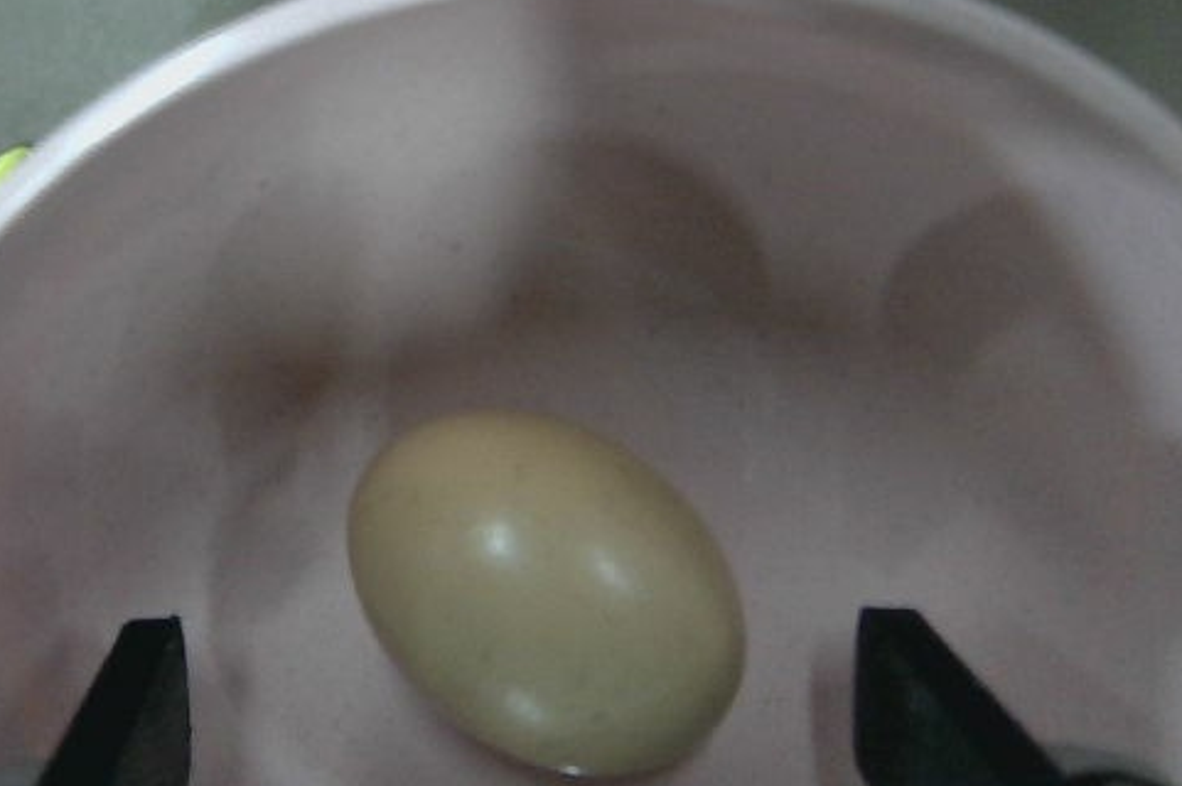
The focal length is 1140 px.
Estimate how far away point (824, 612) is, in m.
0.165
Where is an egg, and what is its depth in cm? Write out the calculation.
Position in the image: (541, 580)
Edge pixels: (396, 439), (700, 743)
Span in the image = √((700 - 396)² + (743 - 439)²) = 430 px
Actual span ≈ 5.6 cm
Depth = focal length · actual span / span in the image = 1140 · 5.6 / 430 = 14.8 cm
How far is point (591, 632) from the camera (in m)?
0.143
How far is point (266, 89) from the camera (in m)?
0.103
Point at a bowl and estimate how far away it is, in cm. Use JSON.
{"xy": [797, 222], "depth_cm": 14.8}
